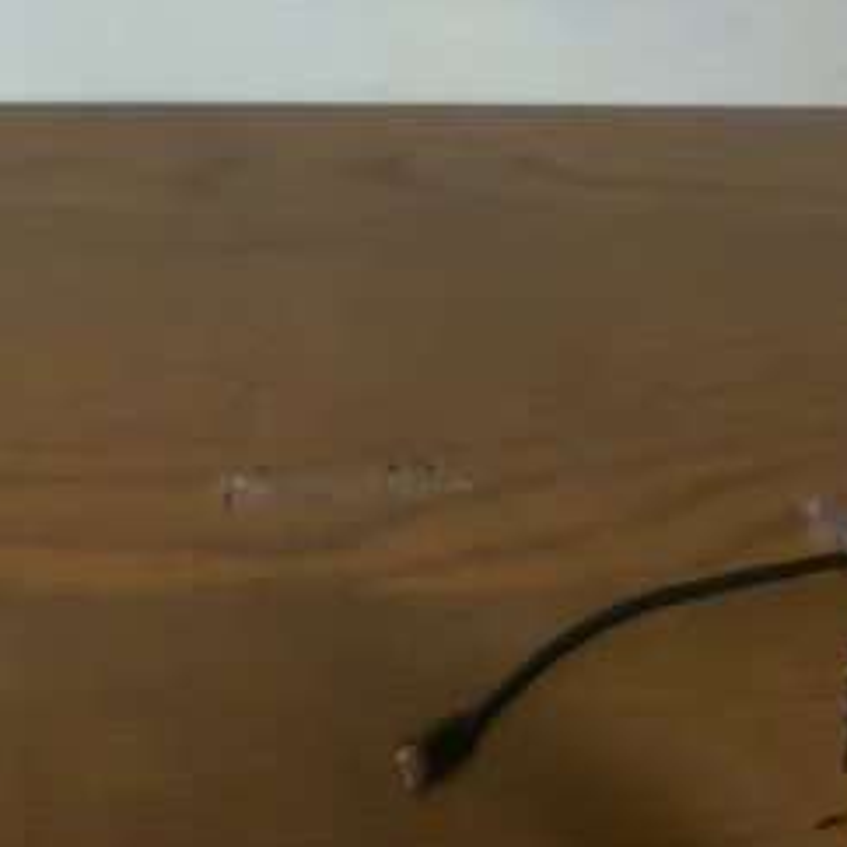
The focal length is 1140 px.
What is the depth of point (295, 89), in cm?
61.7
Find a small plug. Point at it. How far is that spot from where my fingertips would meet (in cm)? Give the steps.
Where the fingertips would meet: at (263, 695), depth ≈ 9.5 cm
Small plug: at (435, 754), depth ≈ 27.8 cm
Ahead = object depth - fingertip depth = 27.8 - 9.5 = 18.3 cm
Right of the fingertips ≈ 4.2 cm
Down from the fingertips ≈ 8.2 cm
Distance = sqrt(ahead^2 + right^2 + down^2) = sqrt(18.3^2 + 4.2^2 + 8.2^2) = 20.5 cm
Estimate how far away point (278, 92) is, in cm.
61.7
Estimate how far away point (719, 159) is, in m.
0.578
